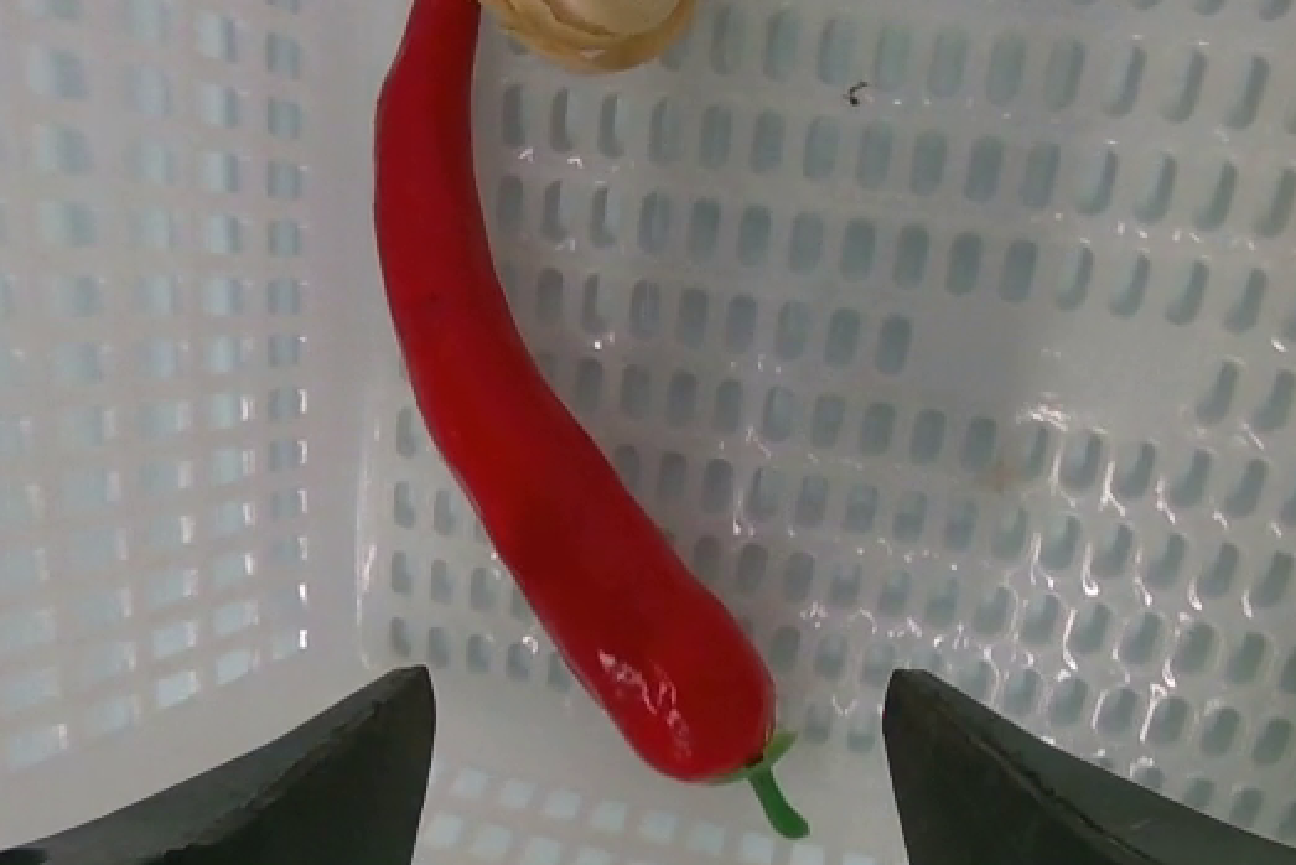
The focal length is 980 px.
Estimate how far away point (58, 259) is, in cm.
14.6
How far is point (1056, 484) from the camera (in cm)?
19.0
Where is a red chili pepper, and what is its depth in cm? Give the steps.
Position in the image: (534, 469)
Edge pixels: (389, 73), (699, 782)
Size in pixels = sqrt((699 - 389)^2 + (782 - 73)^2) = 774 px
True size ≈ 14.1 cm
Depth = focal length * true size / size in pixels = 980 * 14.1 / 774 = 17.9 cm
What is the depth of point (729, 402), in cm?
19.7
